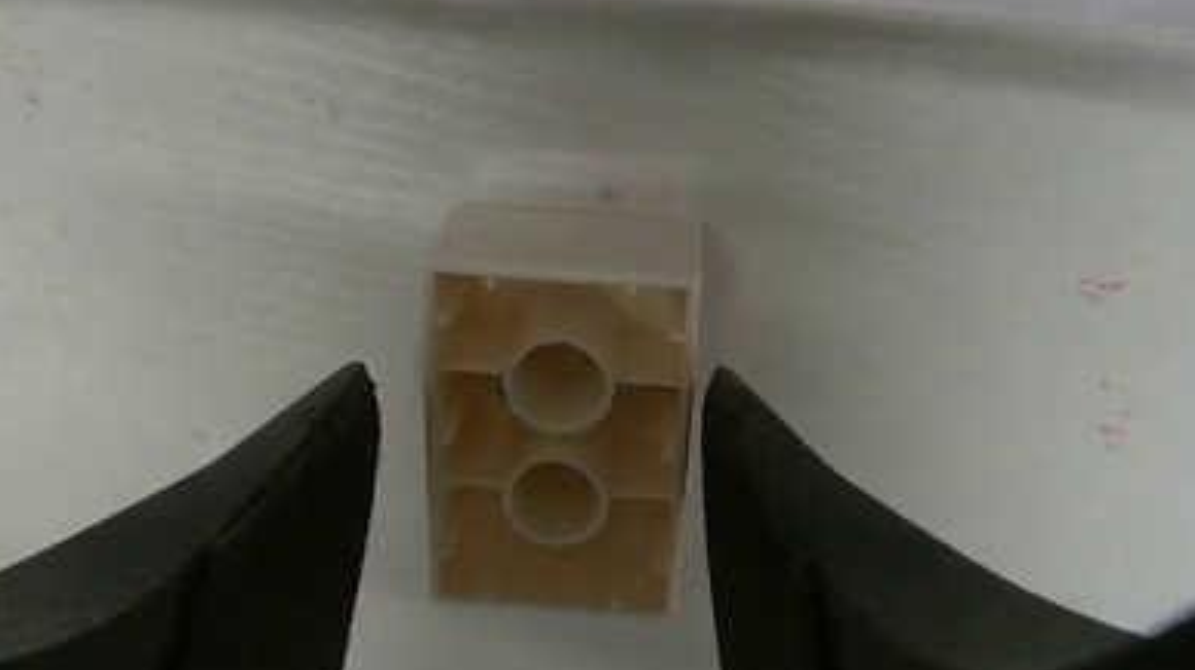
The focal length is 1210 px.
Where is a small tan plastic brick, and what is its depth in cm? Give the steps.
Position in the image: (563, 310)
Edges: (546, 603), (569, 212)
Size in pixels = √((569 - 546)² + (603 - 212)²) = 392 px
True size ≈ 4.9 cm
Depth = focal length · true size / size in pixels = 1210 · 4.9 / 392 = 15.1 cm
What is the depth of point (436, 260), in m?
0.14
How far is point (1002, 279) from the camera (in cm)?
15.7
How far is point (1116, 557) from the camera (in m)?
0.17
